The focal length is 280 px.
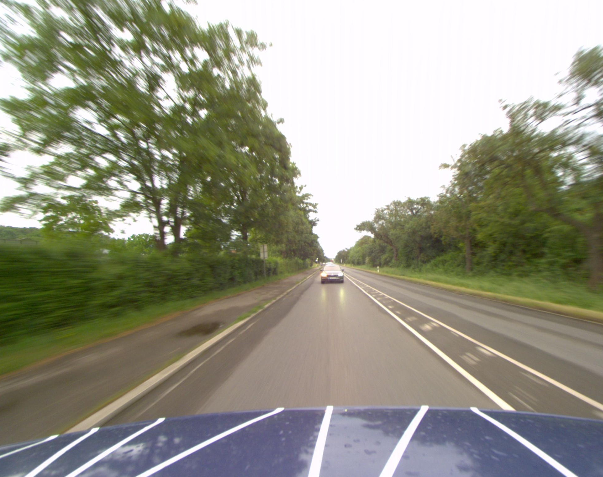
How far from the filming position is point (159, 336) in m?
6.68

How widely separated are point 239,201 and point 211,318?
1407 cm

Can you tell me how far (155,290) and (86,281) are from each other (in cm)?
273

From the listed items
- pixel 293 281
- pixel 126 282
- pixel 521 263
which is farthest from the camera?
pixel 293 281

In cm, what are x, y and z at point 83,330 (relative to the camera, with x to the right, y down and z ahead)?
(-529, 228, 734)

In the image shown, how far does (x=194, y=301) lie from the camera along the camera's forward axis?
12.5 m

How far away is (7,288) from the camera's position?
5899 mm

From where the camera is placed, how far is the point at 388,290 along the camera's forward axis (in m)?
15.7

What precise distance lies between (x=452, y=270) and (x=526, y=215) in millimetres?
9322

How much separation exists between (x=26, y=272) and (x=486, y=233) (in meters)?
21.7

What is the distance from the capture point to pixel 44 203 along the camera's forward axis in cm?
1226

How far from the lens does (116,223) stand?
15.3 m

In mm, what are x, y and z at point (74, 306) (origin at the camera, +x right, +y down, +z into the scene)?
(-5183, 1599, 6976)

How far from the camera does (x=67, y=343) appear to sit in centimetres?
582

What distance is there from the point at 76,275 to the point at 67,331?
139cm

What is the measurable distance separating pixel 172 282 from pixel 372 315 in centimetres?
741

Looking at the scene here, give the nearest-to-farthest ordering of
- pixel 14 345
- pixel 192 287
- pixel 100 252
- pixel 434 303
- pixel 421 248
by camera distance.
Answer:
pixel 14 345
pixel 100 252
pixel 434 303
pixel 192 287
pixel 421 248

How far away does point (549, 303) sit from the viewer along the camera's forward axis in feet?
32.7

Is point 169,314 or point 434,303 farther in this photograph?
point 434,303

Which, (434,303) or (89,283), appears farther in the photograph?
(434,303)

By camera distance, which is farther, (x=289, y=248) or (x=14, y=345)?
(x=289, y=248)

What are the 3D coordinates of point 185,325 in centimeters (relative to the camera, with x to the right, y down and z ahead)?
(-306, 235, 772)

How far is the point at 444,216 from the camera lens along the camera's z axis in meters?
22.5
